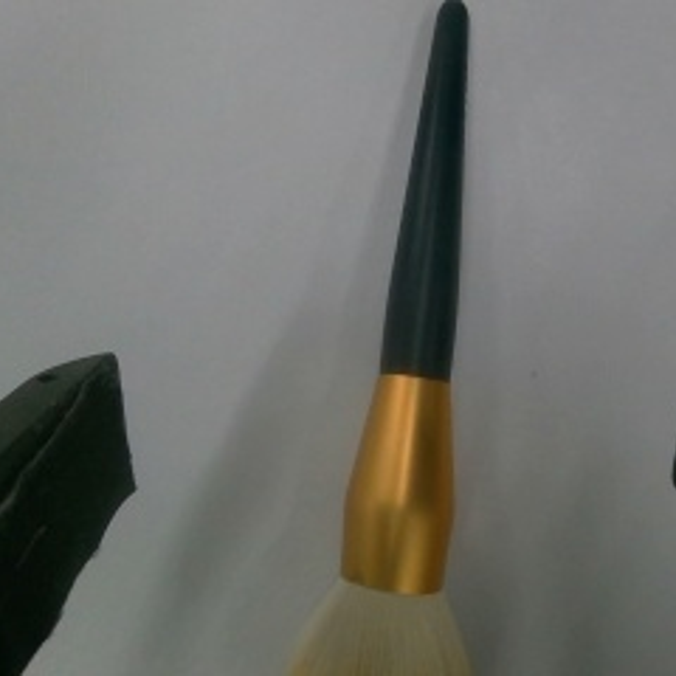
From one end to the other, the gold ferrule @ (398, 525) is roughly 2 inches.
